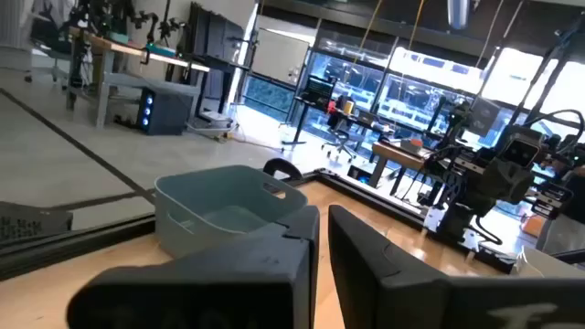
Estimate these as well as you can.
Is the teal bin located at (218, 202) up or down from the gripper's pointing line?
Shift down.
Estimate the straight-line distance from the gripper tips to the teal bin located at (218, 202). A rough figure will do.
About 40 centimetres from the teal bin.
